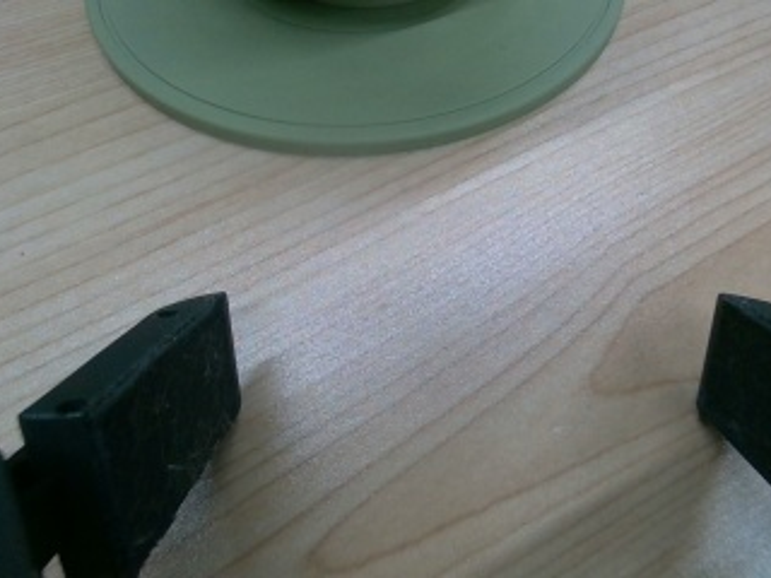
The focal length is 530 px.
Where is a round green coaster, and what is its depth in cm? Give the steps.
Pixel: (290, 75)
Opposite edges: (124, 77), (574, 77)
Apparent size = 574 - 124 = 450 px
Actual size ≈ 11.7 cm
Distance from the camera = focal length · actual size / apparent size = 530 · 11.7 / 450 = 13.8 cm
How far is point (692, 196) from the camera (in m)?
0.121
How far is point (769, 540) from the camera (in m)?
0.088
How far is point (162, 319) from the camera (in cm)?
7.6
